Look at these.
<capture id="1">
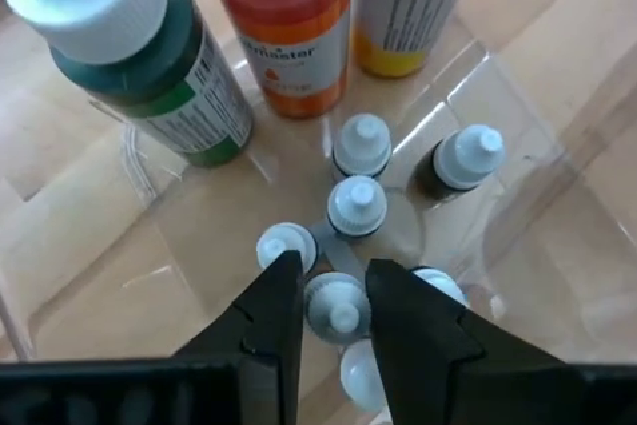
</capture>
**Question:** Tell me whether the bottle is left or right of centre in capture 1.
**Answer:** left

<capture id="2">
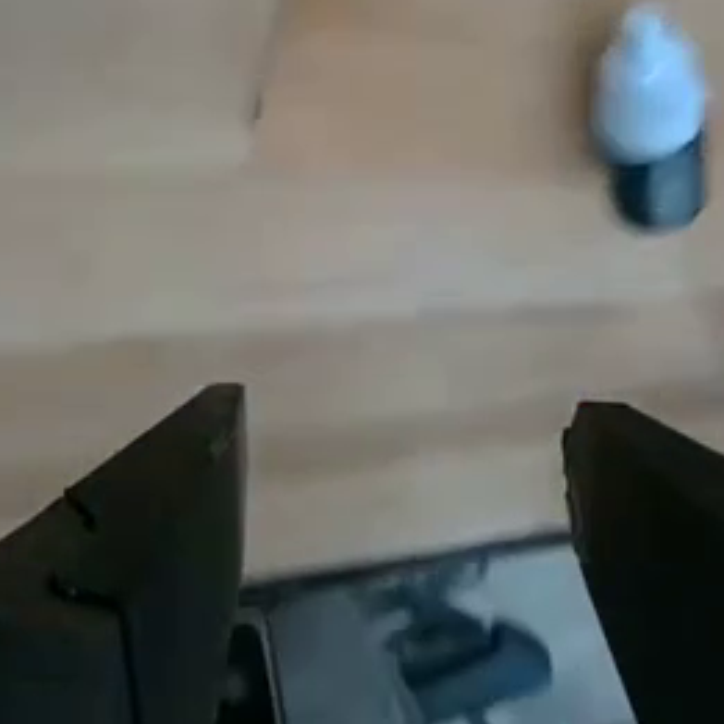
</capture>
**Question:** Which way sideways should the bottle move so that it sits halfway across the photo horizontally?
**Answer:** left

